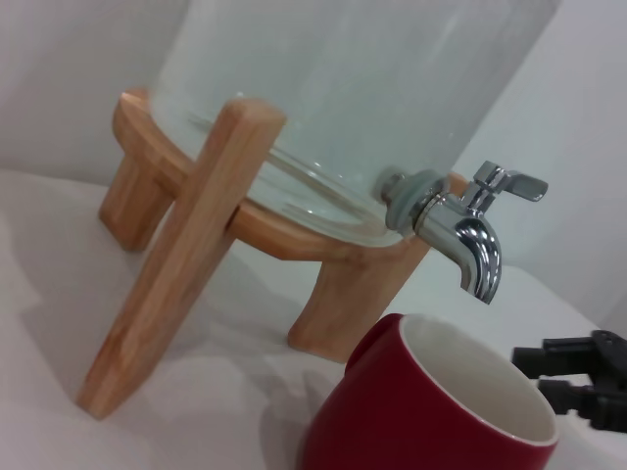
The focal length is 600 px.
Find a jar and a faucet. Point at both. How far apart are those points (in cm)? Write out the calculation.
Jar: at (386, 85), depth ≈ 23.8 cm
Faucet: at (452, 222), depth ≈ 24.5 cm
Offset across the image ≈ 6.1 cm
Depth offset = 24.5 - 23.8 = 0.7 cm
Total distance = √(offset across the image² + depth offset²) = √(6.1² + 0.7²) = 6.1 cm
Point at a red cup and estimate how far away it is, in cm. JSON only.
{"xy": [425, 399], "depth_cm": 21.9}
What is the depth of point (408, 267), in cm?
34.7
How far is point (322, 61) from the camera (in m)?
0.238
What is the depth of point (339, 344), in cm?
36.8
